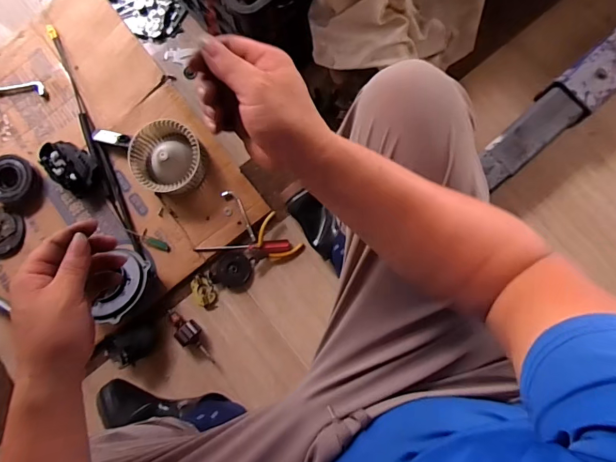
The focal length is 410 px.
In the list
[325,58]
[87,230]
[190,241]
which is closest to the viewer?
[87,230]

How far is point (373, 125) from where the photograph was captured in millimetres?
425

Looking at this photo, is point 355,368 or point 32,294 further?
point 355,368

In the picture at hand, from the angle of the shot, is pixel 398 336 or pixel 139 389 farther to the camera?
pixel 139 389

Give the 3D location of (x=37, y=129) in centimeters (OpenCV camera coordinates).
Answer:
(-61.8, -23.0, 90.1)

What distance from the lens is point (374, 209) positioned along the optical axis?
34.6 centimetres

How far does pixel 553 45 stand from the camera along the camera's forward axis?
908 millimetres

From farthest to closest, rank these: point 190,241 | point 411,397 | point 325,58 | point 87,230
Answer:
point 190,241 → point 325,58 → point 411,397 → point 87,230

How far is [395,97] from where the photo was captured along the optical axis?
41.2 centimetres

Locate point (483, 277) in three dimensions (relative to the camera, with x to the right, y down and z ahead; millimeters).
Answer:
(143, 38, 346)

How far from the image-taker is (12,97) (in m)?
0.928

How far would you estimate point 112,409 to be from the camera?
2.307 feet

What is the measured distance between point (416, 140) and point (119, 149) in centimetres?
70.2

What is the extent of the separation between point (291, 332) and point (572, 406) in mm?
664

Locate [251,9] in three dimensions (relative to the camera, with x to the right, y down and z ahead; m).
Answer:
(-0.091, -0.351, 0.647)

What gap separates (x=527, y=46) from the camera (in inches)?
35.95

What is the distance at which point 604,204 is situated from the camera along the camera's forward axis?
2.856ft

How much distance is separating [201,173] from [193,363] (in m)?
0.387

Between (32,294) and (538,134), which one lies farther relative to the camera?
(538,134)

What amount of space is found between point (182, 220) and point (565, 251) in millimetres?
781

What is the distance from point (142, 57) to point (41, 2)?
332 mm

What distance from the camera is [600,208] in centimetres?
87.0

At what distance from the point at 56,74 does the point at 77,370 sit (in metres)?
0.850
